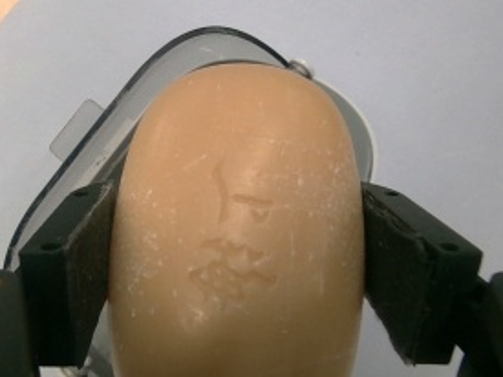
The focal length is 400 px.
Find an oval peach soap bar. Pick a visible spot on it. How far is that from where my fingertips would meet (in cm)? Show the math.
Where the fingertips would meet: pixel (224, 202), depth ≈ 10.8 cm
Oval peach soap bar: pixel (236, 249), depth ≈ 7.5 cm
Ahead = object depth - fingertip depth = 7.5 - 10.8 = -3.3 cm
Right of the fingertips ≈ 0.1 cm
Down from the fingertips ≈ 1.0 cm
Straight-line distance = √(ahead² + right² + down²) = √((-3.3)² + 0.1² + 1.0²) = 3.4 cm
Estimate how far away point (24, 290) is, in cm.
7.3
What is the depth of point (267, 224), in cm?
7.7
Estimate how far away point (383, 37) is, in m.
0.181
